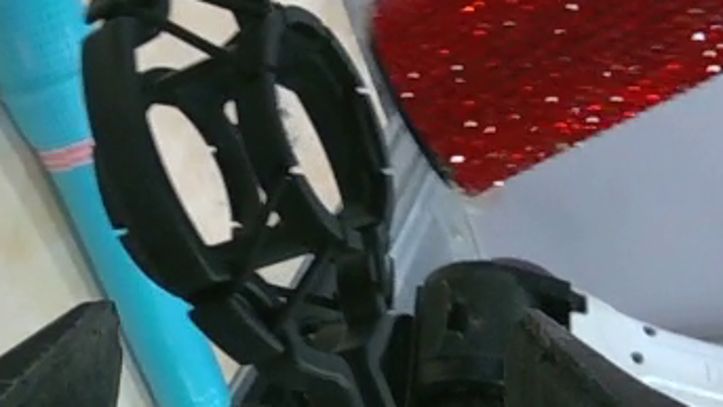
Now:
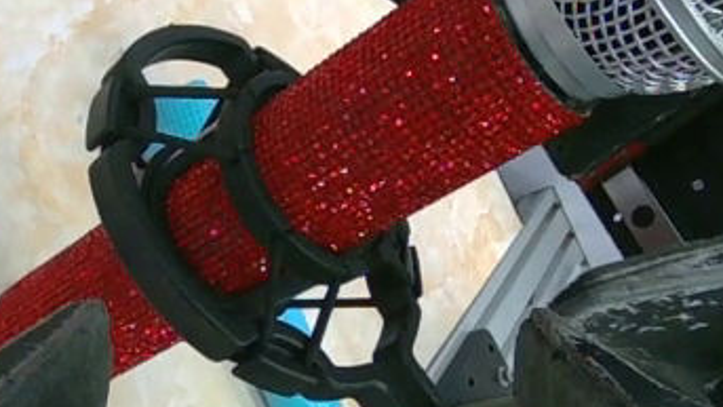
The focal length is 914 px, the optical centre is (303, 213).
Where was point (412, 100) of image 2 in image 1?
moved
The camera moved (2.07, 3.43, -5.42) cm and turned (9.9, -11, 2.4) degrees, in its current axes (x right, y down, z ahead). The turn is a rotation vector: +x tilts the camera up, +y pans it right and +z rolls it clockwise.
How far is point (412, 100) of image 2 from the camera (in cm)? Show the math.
Same point in image 1: it moved, so can't triangulate
Depth by eye ≈ 17.8 cm
